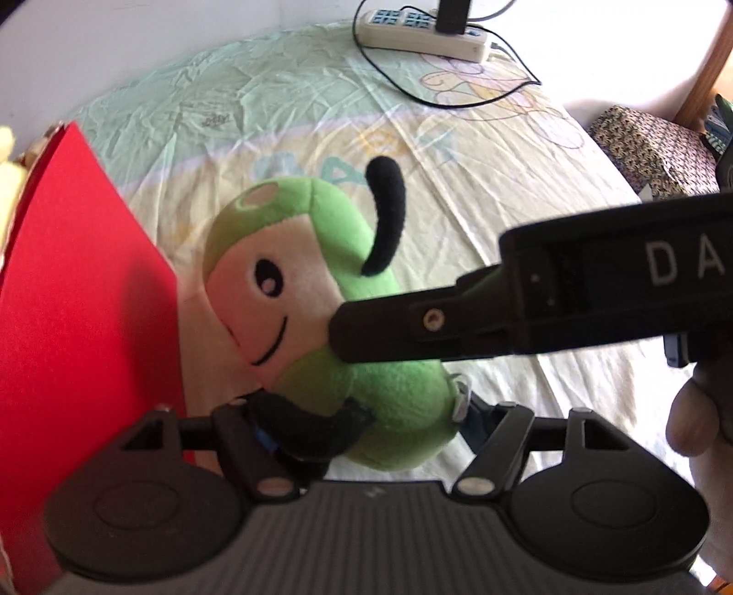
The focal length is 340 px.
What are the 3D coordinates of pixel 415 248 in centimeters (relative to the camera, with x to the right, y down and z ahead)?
(2.3, -3.4, 20.8)

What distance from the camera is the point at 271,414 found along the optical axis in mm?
100

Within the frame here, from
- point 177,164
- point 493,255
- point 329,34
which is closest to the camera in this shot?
point 493,255

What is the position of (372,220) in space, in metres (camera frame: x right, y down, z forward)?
(-0.003, -0.054, 0.216)

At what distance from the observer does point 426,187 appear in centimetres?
23.2

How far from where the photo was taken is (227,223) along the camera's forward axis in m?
0.116

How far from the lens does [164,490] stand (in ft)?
0.157

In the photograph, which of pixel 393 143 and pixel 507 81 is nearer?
pixel 393 143

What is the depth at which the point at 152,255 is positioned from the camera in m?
0.159

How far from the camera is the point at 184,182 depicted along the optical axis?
23.0 cm

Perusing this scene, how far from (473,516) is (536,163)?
284mm

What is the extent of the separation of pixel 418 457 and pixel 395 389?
0.028m

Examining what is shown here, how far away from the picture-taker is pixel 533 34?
1.483 ft

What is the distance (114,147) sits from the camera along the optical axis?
0.840ft

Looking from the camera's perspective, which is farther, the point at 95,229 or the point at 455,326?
the point at 95,229

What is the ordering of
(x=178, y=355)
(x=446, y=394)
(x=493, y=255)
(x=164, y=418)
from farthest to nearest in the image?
(x=493, y=255) > (x=178, y=355) > (x=446, y=394) > (x=164, y=418)

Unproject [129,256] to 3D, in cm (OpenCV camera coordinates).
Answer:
(-12.0, -2.3, 13.1)

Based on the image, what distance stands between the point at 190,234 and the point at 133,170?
0.417 feet

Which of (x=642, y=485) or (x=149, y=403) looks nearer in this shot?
(x=642, y=485)

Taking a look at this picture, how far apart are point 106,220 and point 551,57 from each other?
79.1cm

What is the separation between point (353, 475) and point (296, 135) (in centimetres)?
25.2

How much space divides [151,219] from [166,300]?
93mm

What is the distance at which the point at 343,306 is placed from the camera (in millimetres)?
97
